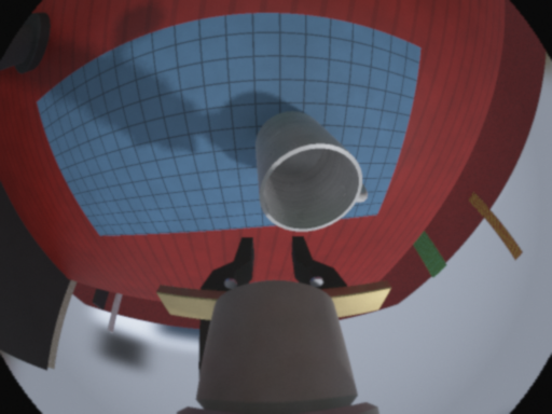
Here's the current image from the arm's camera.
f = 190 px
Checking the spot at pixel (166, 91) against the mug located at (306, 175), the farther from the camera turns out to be the mug located at (306, 175).
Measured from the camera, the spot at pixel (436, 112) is 0.191 meters away.
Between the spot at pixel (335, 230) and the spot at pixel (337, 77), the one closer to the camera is the spot at pixel (337, 77).
